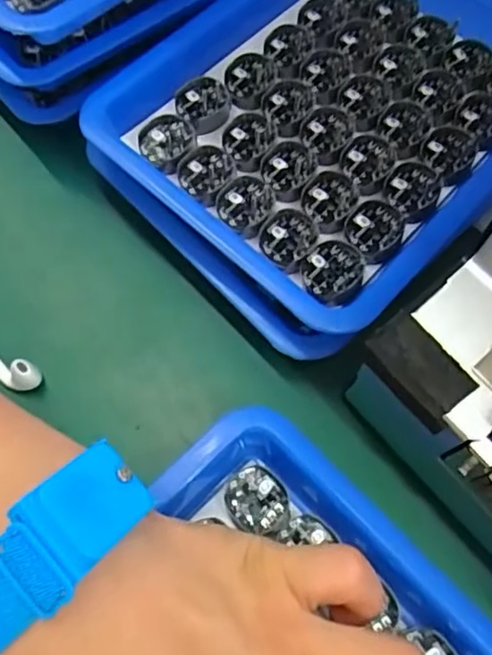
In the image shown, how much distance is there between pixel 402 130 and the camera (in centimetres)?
30.4

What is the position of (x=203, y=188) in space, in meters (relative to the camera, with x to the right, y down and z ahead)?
(-0.020, -0.066, 0.291)

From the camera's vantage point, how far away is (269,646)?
0.20m

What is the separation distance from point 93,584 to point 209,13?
0.27 meters

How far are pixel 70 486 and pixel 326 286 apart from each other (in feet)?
0.46

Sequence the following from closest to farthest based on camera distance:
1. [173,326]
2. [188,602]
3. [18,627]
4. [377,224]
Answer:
1. [18,627]
2. [188,602]
3. [377,224]
4. [173,326]

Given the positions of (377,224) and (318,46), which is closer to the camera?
(377,224)

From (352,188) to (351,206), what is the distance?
0.037 ft

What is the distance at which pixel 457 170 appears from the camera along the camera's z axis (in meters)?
0.29

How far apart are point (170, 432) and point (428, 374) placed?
13.0 centimetres

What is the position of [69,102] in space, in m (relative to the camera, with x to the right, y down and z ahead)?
(-0.096, -0.123, 0.329)

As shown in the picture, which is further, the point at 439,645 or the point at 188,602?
the point at 439,645

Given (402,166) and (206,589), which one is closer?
(206,589)

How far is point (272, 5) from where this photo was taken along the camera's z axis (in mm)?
337

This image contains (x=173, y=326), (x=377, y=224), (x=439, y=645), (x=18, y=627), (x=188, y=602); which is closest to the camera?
(x=18, y=627)

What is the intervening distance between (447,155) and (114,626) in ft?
0.80

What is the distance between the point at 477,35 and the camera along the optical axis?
322 mm

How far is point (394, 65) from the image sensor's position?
31.7 cm

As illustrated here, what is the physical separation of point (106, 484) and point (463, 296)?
0.14m

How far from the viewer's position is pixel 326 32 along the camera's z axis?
1.057ft

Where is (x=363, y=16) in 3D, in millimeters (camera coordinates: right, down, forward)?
(65, -173, 330)

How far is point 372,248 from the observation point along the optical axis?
27.8 centimetres

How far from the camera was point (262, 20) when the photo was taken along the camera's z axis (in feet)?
1.10
